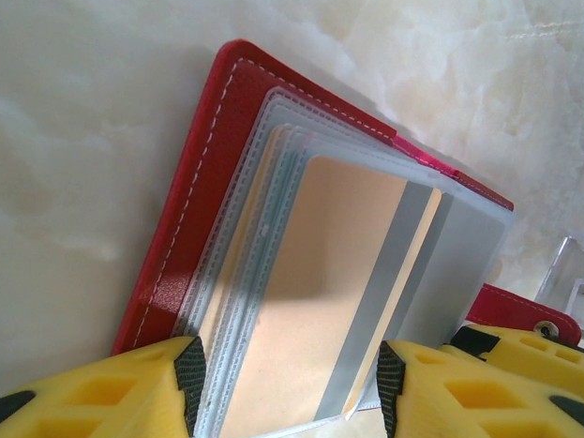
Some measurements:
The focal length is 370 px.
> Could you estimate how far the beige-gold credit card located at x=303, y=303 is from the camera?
About 100 mm.
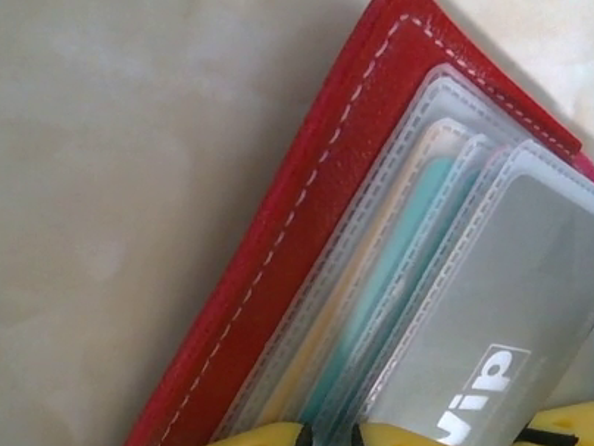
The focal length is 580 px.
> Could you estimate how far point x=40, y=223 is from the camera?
About 69 mm.
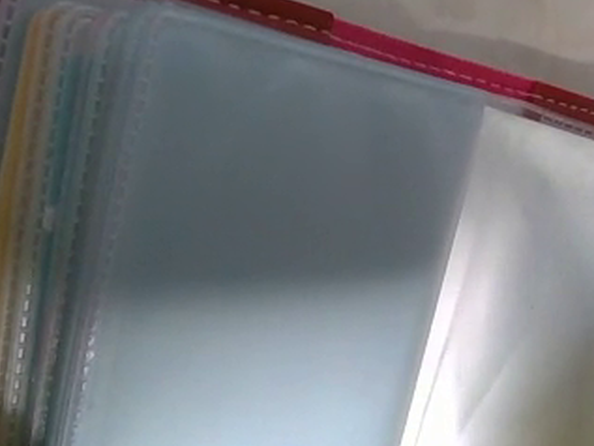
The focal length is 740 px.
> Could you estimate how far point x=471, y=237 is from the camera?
About 118 mm.
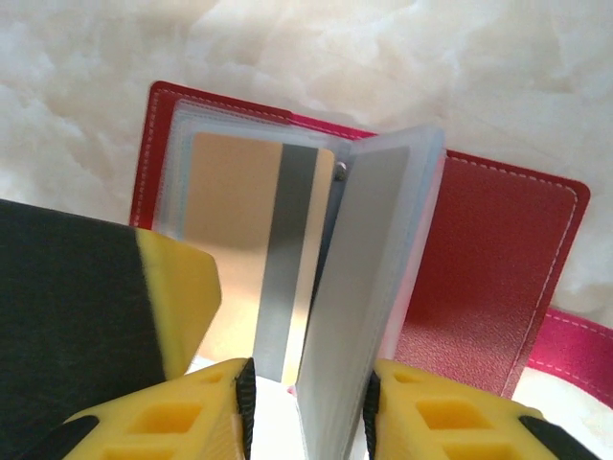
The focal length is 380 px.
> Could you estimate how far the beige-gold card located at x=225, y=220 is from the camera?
About 139 mm.
